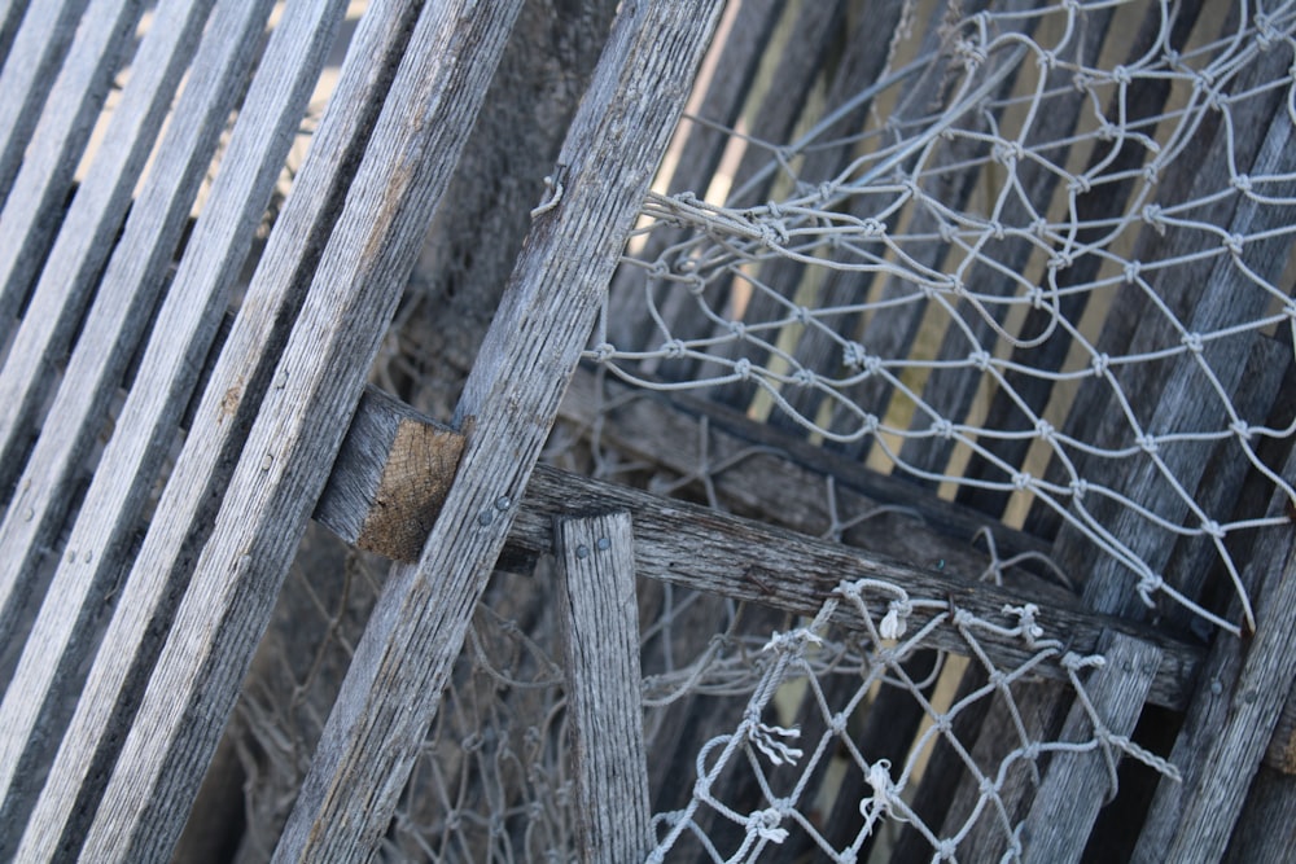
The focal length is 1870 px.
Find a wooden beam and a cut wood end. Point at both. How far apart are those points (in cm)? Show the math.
Wooden beam: at (783, 564), depth ~ 71.0 cm
Cut wood end: at (411, 490), depth ~ 62.2 cm
Difference in the image plane ~ 13.4 cm
Depth difference = 71.0 - 62.2 = 8.8 cm
Distance = sqrt(difference in the image plane**2 + depth difference**2) = sqrt(13.4**2 + 8.8**2) = 16.0 cm
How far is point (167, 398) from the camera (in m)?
0.681
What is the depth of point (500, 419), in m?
0.628
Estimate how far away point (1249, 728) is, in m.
0.772
